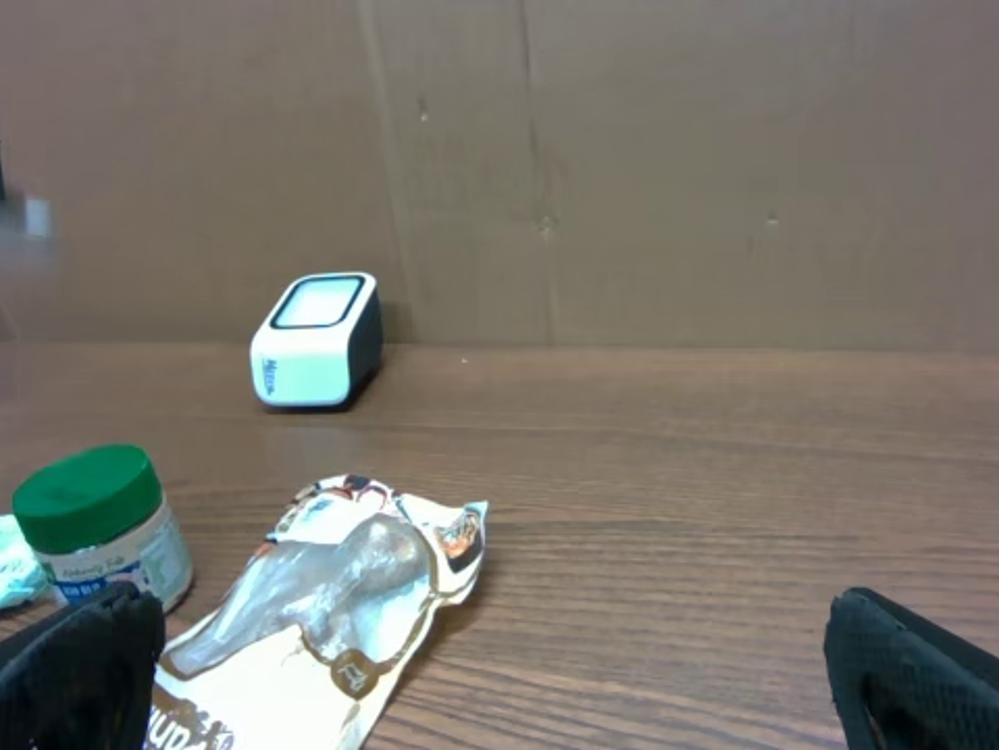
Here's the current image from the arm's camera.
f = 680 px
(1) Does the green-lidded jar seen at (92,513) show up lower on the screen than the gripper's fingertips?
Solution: No
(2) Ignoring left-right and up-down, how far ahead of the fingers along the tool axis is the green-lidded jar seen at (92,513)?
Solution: 0.198 metres
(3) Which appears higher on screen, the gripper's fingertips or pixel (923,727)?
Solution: The gripper's fingertips
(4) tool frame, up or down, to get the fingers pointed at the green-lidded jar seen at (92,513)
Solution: Down
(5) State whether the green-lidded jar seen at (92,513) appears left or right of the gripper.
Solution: Left
